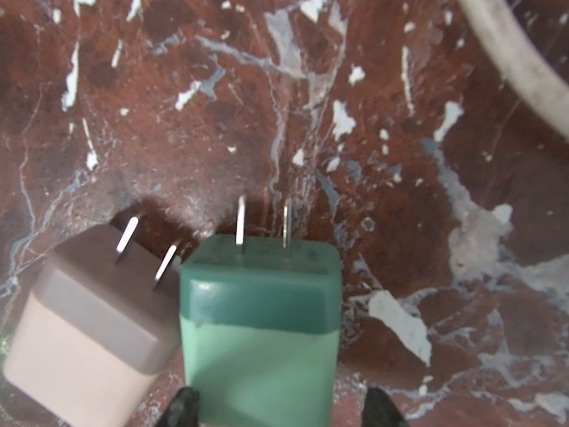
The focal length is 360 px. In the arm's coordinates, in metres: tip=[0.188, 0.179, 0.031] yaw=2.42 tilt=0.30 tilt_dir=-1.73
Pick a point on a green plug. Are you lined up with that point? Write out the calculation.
Green plug: pixel (259, 286)
Going straight down, the gripper lands at: (272, 405)
Gap right in the picture ≈ -0.003 m
Gap up in the picture ≈ 0.032 m
Picture right, in the arm's axes = (cos(yaw), sin(yaw)) = (cos(2.42), sin(2.42)) = (-0.751, 0.661)
Picture up, in the arm's axes = (-sin(yaw), cos(yaw)) = (-0.661, -0.751)
Move = gap right * picture right + gap up * picture up = -0.003 * (-0.751, 0.661) + 0.032 * (-0.661, -0.751) = (-0.019, -0.026) m
Goal = tip + move = (0.188, 0.179) + (-0.019, -0.026) = (0.169, 0.153) m
Length of the move = sqrt((-0.019)^2 + (-0.026)^2) = 0.032 m
Lined up (within 0.02 m)? 0.032 >= 0.02, so no
